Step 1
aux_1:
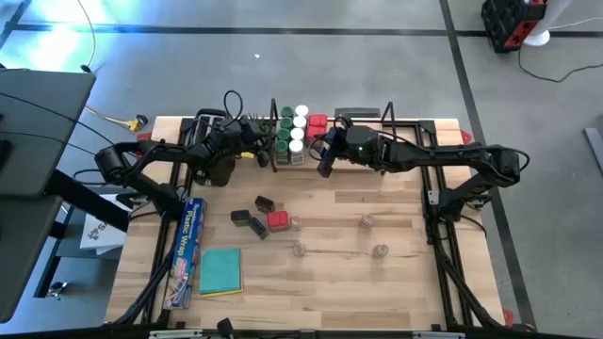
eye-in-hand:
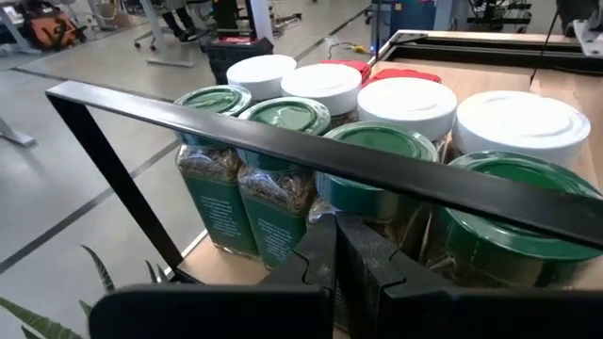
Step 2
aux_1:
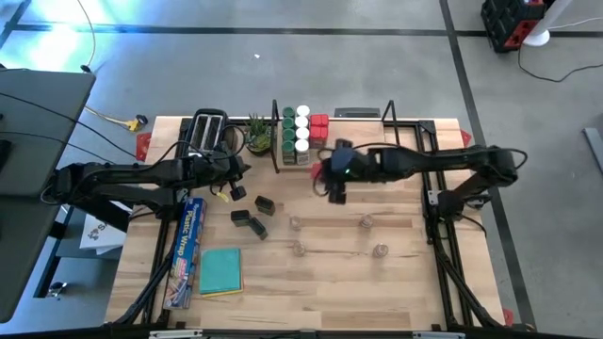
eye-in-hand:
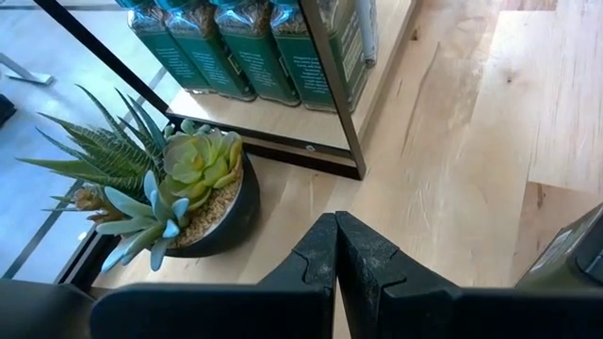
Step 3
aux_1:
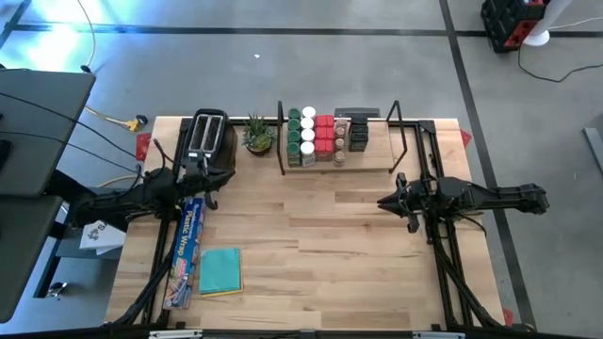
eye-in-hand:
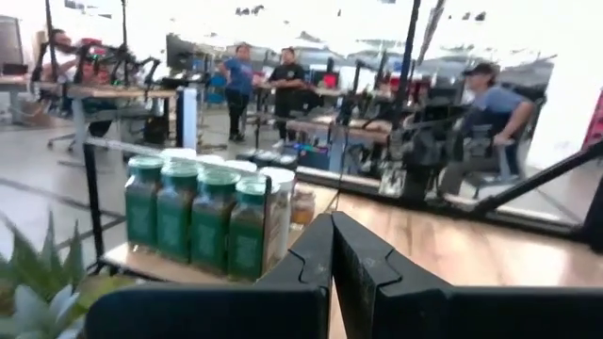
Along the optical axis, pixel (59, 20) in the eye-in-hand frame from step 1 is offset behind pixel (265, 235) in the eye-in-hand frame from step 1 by 3.12 m.
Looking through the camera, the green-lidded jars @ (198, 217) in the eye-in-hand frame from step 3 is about 0.30 m away.
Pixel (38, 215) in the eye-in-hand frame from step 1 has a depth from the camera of 1.55 m.
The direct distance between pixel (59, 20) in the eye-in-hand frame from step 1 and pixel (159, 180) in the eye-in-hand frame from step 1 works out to 2.97 m.
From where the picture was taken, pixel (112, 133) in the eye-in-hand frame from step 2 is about 0.22 m away.
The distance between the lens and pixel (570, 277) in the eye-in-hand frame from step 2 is 0.12 m.
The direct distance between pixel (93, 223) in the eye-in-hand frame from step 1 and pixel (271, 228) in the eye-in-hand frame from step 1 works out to 1.65 m.
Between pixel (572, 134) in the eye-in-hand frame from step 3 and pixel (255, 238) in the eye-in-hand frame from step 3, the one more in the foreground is pixel (255, 238) in the eye-in-hand frame from step 3.
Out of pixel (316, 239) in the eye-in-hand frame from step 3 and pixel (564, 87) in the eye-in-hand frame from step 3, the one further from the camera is pixel (564, 87) in the eye-in-hand frame from step 3.
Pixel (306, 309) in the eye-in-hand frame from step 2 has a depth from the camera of 0.03 m.
